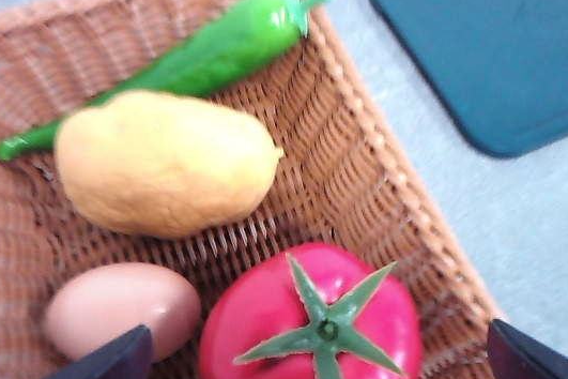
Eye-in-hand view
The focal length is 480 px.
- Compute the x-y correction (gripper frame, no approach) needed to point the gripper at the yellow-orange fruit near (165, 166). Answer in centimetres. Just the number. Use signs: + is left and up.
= (6.6, 2.1)
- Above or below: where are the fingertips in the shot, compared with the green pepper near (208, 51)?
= below
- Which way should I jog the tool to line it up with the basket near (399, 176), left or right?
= right
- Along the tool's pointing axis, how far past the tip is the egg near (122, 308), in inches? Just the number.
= 2.6
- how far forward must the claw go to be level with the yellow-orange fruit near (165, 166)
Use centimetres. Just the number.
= 9.1
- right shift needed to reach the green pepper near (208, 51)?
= nope
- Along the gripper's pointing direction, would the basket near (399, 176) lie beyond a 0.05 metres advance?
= yep
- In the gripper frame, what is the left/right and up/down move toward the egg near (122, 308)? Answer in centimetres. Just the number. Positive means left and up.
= (8.0, -3.1)
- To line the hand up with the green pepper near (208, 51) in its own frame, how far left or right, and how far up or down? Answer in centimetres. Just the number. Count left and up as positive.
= (5.7, 6.4)
